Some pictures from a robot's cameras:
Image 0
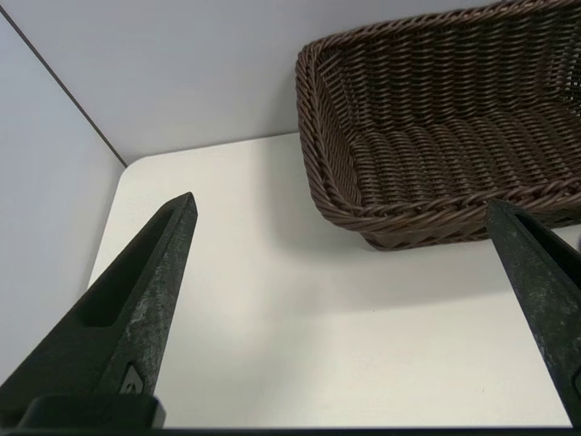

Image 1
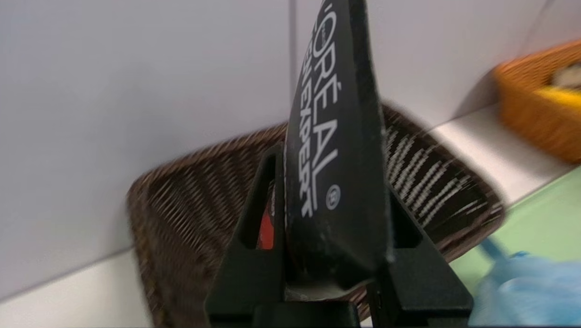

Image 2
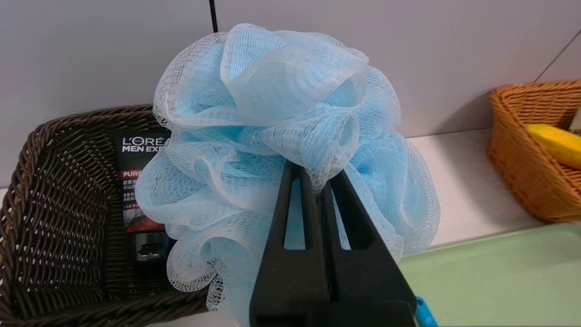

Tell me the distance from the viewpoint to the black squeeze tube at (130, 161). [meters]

Roughly 0.295 m

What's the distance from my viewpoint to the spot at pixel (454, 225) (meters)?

Roughly 0.369 m

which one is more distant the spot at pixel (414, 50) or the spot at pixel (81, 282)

The spot at pixel (414, 50)

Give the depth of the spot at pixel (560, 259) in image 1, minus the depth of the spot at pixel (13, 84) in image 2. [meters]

0.060 m

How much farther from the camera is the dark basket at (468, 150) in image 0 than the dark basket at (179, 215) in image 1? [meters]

0.054 m

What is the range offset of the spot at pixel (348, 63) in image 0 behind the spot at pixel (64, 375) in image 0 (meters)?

Roughly 0.278 m

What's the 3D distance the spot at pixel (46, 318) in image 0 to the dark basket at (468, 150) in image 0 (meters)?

Roughly 0.392 m

